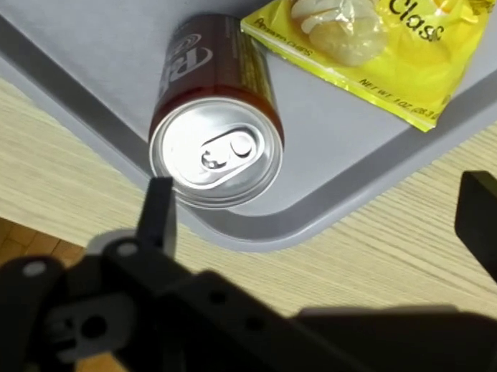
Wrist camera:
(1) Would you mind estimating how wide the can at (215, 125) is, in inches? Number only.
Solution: 1.9
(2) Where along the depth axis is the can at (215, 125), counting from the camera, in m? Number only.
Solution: 0.206
